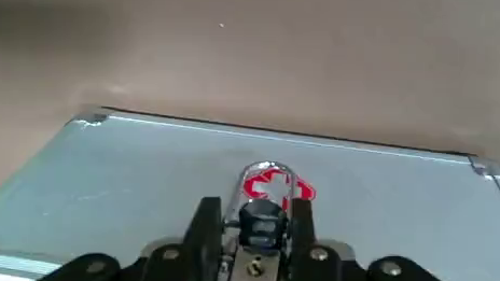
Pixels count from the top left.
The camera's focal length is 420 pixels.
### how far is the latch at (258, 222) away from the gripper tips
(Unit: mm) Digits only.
13

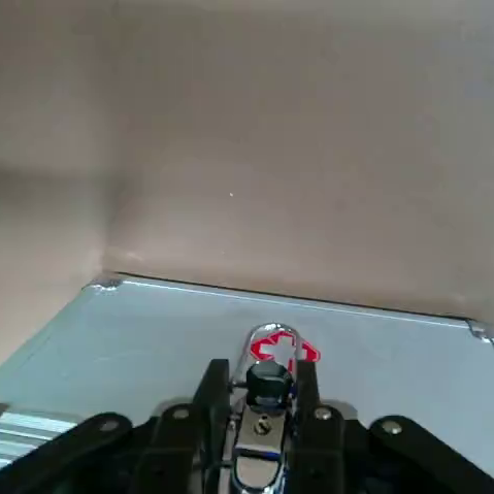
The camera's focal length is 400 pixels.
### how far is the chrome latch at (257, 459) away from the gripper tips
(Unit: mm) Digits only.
32

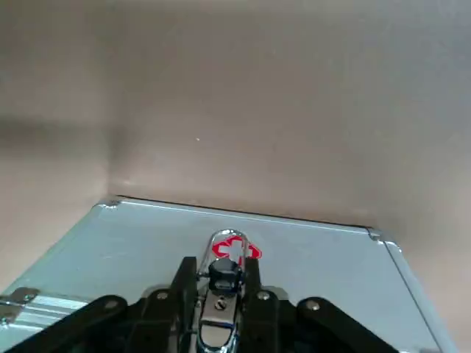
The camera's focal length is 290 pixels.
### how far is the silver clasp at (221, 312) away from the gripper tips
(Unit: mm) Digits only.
25

